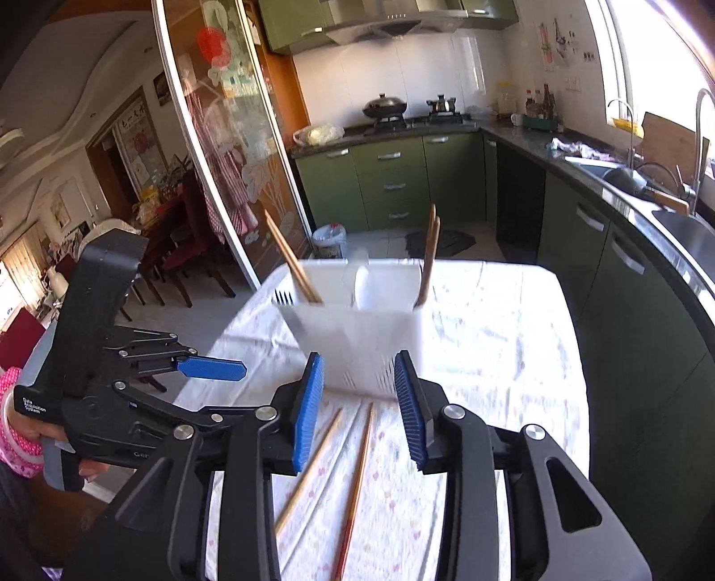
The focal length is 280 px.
Does the spot at [343, 471] appear closer to the camera than the spot at [224, 152] in this picture? Return a boolean. true
How far from the camera would you say the spot at [343, 350] is? 10.2 inches
If you measured straight from the spot at [343, 471] to the spot at [173, 312] with a ruler, what would you get? 90.2 inches
